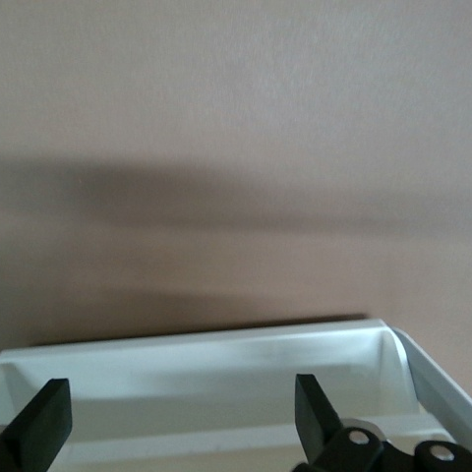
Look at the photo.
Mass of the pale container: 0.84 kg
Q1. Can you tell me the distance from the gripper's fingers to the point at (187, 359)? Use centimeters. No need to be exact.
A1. 7

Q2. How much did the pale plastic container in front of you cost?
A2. Can't tell from the photo.

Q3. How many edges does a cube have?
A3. Twelve edges.

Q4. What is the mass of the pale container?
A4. 0.84 kg

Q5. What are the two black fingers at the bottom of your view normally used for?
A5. They are used for gripping and holding objects.

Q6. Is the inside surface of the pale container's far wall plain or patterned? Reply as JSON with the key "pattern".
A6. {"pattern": "plain"}

